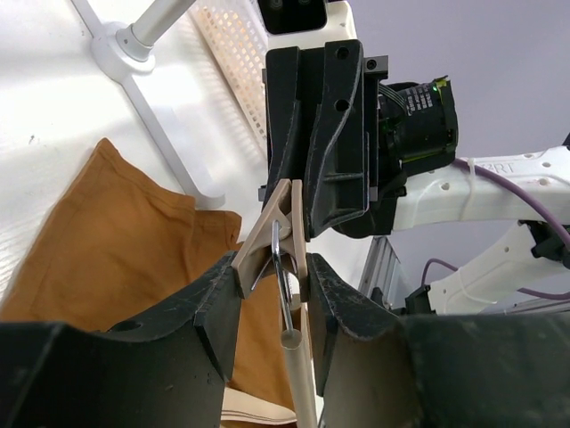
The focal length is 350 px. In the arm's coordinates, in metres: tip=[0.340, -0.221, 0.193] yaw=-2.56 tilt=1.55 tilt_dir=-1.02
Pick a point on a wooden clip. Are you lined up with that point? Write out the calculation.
Wooden clip: pixel (283, 207)
Going straight down, the gripper lands at: (76, 341)
Error right in the picture ≈ -0.005 m (measured in the arm's xy plane; from this camera angle, the point appears right of the landing spot)
Error up in the picture ≈ 0.019 m
Picture right, in the arm's axes = (cos(yaw), sin(yaw)) = (cos(-2.56), sin(-2.56)) = (-0.836, -0.549)
Picture up, in the arm's axes = (-sin(yaw), cos(yaw)) = (0.549, -0.836)
Move = error right × picture right + error up × picture up = -0.005 × (-0.836, -0.549) + 0.019 × (0.549, -0.836) = (0.015, -0.013) m
Target = tip + move = (0.340, -0.221) + (0.015, -0.013) = (0.355, -0.234) m
Distance to move = √(0.015² + (-0.013)²) = 0.01985 m
Lined up (within 0.02 m)? 0.01985 < 0.02, so yes
